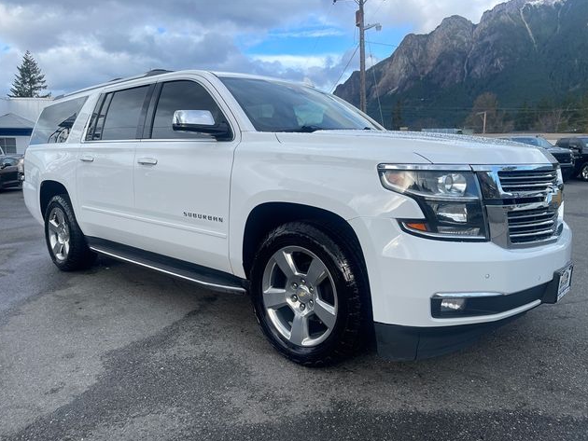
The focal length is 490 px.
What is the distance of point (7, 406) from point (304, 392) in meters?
1.66

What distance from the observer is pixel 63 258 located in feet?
17.9

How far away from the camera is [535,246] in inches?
110

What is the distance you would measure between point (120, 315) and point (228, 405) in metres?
1.82

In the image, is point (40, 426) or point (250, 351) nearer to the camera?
point (40, 426)

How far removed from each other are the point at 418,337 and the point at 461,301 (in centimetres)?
29

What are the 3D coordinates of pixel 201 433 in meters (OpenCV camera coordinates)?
(-0.46, 1.06, 2.46)

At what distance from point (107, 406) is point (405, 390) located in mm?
1695

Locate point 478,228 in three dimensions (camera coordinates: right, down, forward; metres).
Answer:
(0.95, 0.04, 2.55)

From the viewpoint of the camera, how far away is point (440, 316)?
254 cm

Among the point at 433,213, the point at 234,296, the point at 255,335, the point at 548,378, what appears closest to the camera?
the point at 433,213

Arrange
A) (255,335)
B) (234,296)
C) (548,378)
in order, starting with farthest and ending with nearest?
(234,296), (255,335), (548,378)

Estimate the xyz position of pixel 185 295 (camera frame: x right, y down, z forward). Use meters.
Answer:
(-1.04, 0.71, 4.70)

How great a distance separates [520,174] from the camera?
2.76m

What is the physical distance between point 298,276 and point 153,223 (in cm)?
153

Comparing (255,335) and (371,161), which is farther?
(255,335)

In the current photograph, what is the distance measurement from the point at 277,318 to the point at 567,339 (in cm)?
212

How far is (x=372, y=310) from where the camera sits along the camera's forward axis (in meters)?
2.70

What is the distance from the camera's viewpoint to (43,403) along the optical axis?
276cm

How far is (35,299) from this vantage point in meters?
4.62

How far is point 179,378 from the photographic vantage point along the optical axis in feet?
9.91

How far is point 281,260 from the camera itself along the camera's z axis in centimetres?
315

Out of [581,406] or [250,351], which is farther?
[250,351]
